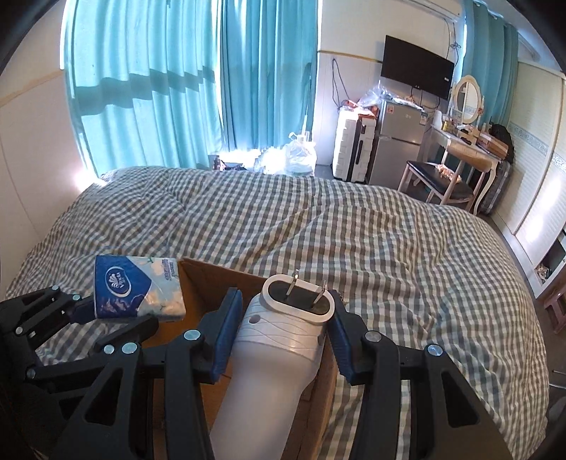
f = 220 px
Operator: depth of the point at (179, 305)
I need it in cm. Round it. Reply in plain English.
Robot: In this image, the depth of the point at (179, 305) is roughly 15cm.
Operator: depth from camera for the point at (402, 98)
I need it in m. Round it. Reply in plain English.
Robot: From the lens, the point at (402, 98) is about 1.38m away.
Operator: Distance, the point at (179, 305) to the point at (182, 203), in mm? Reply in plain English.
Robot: Taking depth into account, the point at (179, 305) and the point at (182, 203) are 394mm apart.
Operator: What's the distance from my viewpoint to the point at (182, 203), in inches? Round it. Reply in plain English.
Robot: Along the camera's viewing axis, the point at (182, 203) is 19in out.
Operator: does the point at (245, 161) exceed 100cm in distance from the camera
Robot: yes
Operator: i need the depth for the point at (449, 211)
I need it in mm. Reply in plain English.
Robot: The camera is separated from the point at (449, 211) by 455mm.
